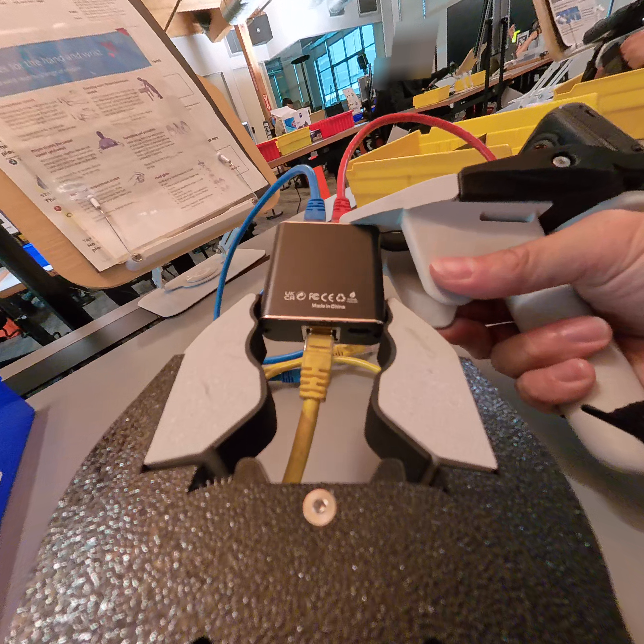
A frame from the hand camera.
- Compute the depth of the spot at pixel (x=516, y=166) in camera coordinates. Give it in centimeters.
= 11.1
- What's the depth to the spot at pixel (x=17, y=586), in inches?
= 6.8
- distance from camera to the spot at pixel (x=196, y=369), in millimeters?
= 83
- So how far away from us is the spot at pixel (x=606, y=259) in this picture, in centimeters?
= 9.6
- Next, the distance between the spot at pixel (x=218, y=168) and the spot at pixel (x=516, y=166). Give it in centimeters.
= 43.2
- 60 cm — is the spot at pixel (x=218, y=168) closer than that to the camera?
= Yes
